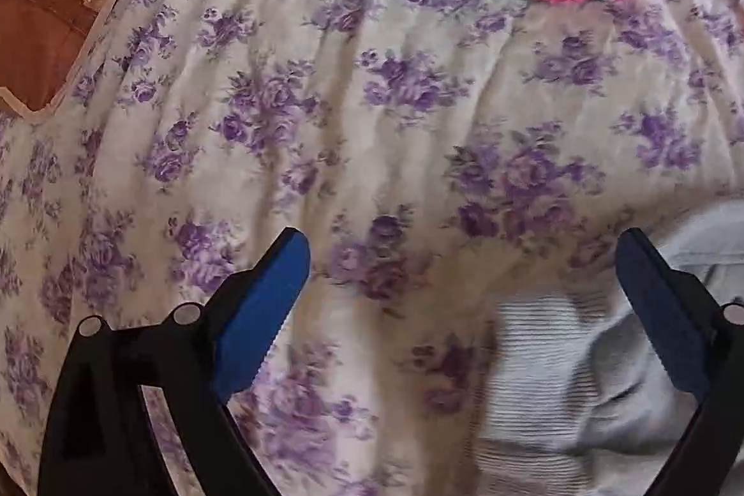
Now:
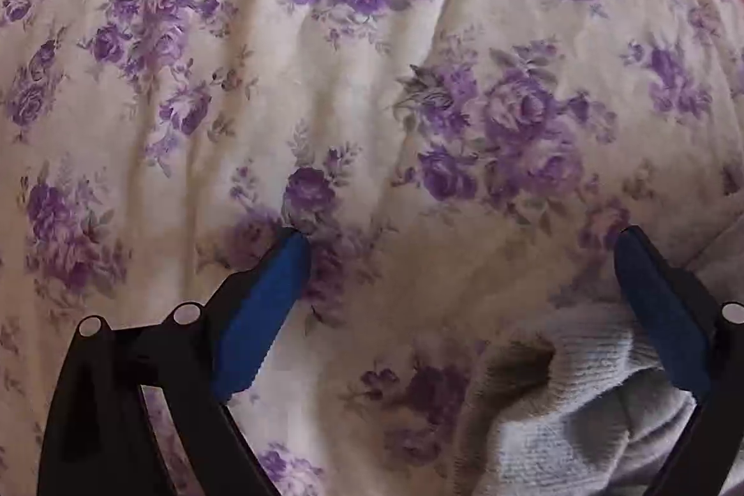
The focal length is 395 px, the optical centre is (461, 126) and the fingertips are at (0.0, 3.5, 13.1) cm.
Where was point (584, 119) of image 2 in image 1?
[578, 178]
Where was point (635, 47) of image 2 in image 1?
[627, 118]
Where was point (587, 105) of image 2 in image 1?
[581, 168]
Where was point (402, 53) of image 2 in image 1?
[448, 138]
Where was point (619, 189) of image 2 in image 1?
[604, 227]
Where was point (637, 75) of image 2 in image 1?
[625, 141]
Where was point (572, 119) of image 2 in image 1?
[568, 179]
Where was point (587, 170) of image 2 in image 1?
[577, 215]
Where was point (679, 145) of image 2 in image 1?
[662, 193]
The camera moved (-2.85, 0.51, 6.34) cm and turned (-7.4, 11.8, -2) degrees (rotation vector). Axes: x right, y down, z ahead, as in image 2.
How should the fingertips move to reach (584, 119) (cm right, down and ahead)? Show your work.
In image 1: (578, 178)
Lens distortion: small
Without the rotation = (578, 178) rotated by (7.4, -11.8, 2) degrees = (492, 128)
Parallax in x = 492 - 584 = -92 px
Pixels from centre = 492 - 461 = 31 px
Depth = (focal length * move right - pixels from centre * move ahead) / parallax = (395 * (-2.85) - 31 * 6.34) / (-92) = (-1125.75 - 196.54) / (-92) = -1322.29 / (-92) = 14.4 cm
Right of the camera ≈ 4.7 cm
Down from the camera ≈ -0.3 cm
Offset = (right, down, depth) - fingertips = (4.7, -0.3, 14.4) - (0.0, 3.5, 13.1) = (4.7, -3.8, 1.3) cm
Between the fingers? no
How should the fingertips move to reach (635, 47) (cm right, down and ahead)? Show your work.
In image 1: (627, 118)
Lens distortion: significant, but it mostly cancels in the depth
Without the rotation = (627, 118) rotated by (7.4, -11.8, 2) degrees = (540, 73)
Parallax in x = 540 - 635 = -95 px
Pixels from centre = 540 - 461 = 79 px
Depth = (focal length * move right - pixels from centre * move ahead) / parallax = (395 * (-2.85) - 79 * 6.34) / (-95) = (-1125.75 - 500.86) / (-95) = -1626.61 / (-95) = 17.1 cm
Right of the camera ≈ 8.3 cm
Down from the camera ≈ -3.8 cm
Offset = (right, down, depth) - fingertips = (8.3, -3.8, 17.1) - (0.0, 3.5, 13.1) = (8.3, -7.3, 4.0) cm
Between the fingers? no
